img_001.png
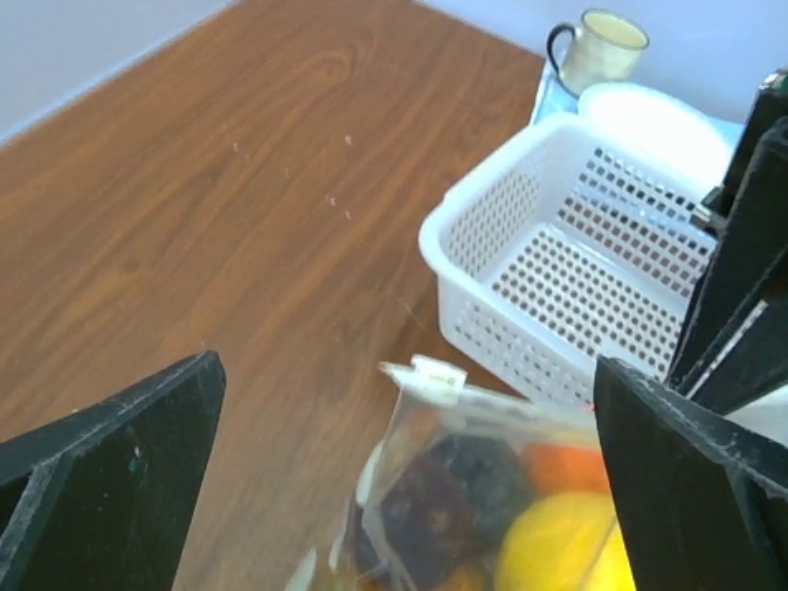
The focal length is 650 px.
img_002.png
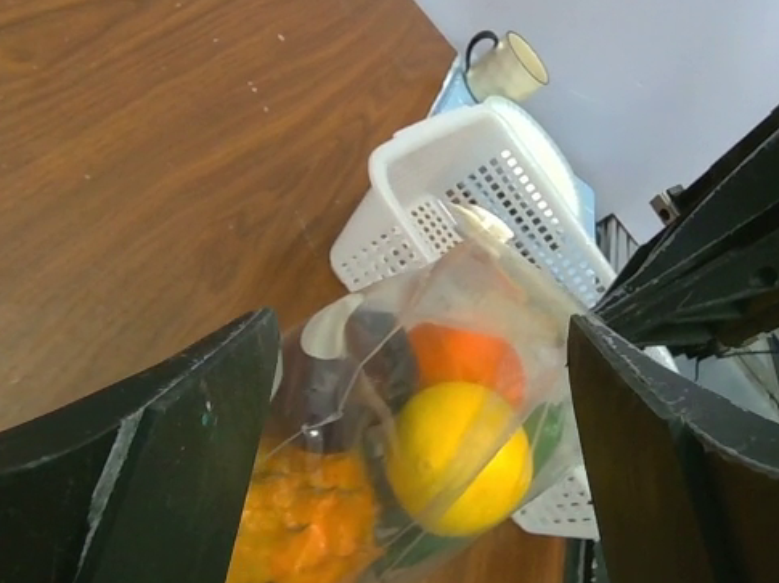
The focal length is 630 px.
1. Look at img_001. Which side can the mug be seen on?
right
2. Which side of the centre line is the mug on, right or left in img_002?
right
